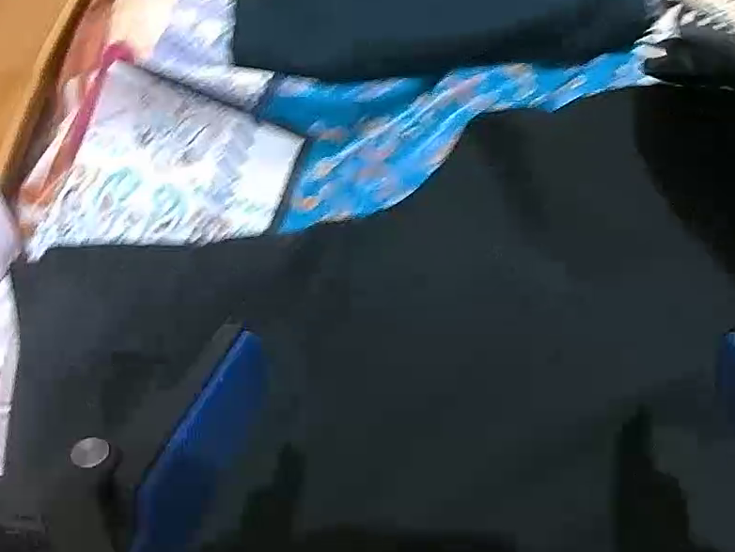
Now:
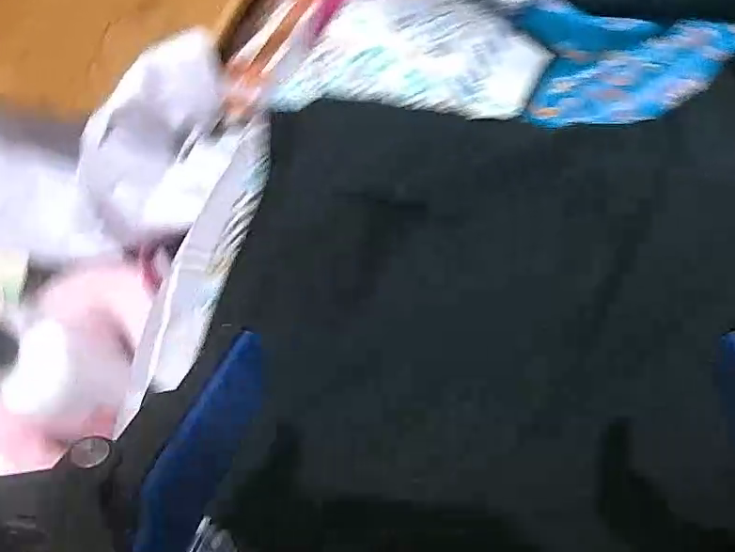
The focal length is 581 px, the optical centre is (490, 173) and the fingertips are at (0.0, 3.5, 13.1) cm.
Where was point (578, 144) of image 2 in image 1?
[321, 246]
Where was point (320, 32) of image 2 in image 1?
[73, 160]
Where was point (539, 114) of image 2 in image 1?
[299, 207]
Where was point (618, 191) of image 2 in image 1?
[364, 297]
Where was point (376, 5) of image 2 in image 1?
[118, 122]
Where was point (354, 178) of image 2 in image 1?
[92, 330]
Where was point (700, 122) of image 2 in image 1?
[438, 204]
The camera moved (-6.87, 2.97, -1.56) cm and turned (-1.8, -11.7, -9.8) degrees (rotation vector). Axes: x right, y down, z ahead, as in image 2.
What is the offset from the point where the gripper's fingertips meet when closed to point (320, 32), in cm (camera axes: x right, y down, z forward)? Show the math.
Same point in image 1: (73, 160)
Lens distortion: too large to triangulate
Depth by eye ~ 31.3 cm
Right of the camera ~ -9.6 cm
Down from the camera ~ -8.0 cm
From the fingertips = (right, down, depth) - fingertips = (-9.6, -8.0, 31.3) - (0.0, 3.5, 13.1) = (-9.6, -11.5, 18.2) cm
If I closed now, would that point be between the fingertips? no
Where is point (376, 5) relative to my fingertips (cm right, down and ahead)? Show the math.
Same point in image 1: (118, 122)
Lens distortion: too large to triangulate
Depth by eye ~ 31.1 cm
Right of the camera ~ -6.4 cm
Down from the camera ~ -9.4 cm
From the fingertips = (right, down, depth) - fingertips = (-6.4, -9.4, 31.1) - (0.0, 3.5, 13.1) = (-6.4, -12.9, 18.0) cm
If I closed now, would that point be between the fingertips? no
